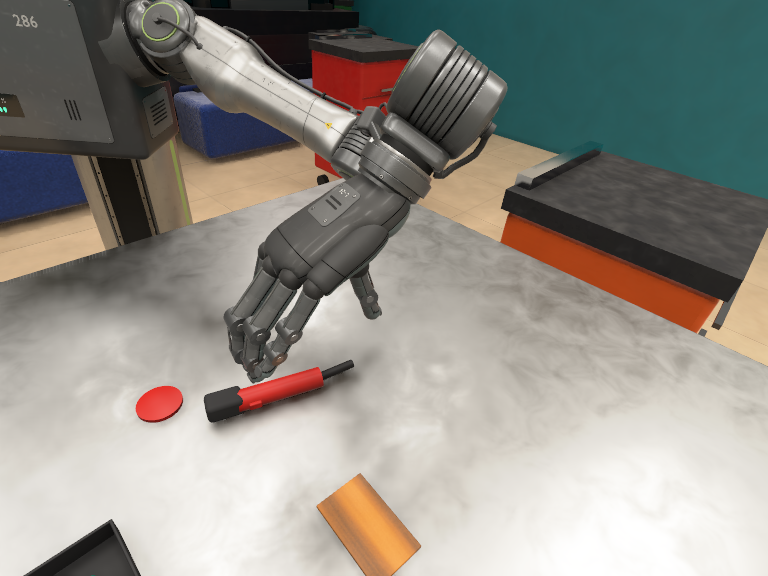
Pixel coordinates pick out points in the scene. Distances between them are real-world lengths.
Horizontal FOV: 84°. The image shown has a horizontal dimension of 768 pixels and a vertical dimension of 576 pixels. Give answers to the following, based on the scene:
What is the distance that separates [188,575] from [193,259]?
55.3cm

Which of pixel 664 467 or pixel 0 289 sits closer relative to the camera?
pixel 664 467

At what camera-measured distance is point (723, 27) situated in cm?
296.8

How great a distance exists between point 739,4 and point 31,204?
4.60m

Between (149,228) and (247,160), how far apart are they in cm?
240.3

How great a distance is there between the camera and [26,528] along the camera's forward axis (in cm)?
41.7

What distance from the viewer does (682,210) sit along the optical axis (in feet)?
3.20

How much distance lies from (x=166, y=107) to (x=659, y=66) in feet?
12.40

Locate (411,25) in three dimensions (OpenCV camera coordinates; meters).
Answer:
(0.300, -2.868, 4.640)

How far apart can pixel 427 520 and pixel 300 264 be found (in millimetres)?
313

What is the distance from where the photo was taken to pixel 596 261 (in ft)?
3.03

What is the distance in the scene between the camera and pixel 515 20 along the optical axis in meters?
3.89

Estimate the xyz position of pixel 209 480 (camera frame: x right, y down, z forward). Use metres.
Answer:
(-0.193, 0.213, 0.469)

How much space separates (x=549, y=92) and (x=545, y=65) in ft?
0.77

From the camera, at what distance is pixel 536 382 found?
0.62m

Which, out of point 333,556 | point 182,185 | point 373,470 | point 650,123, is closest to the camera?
point 333,556

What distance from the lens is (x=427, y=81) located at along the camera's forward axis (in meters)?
0.31

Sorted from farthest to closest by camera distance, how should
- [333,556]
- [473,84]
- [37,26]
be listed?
[37,26] → [333,556] → [473,84]

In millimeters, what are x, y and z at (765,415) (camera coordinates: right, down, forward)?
(544, 182, 606)

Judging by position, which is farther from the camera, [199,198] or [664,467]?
[199,198]

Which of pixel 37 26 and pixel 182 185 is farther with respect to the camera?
pixel 182 185

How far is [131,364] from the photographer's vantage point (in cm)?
59.1

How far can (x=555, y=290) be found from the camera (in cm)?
81.8
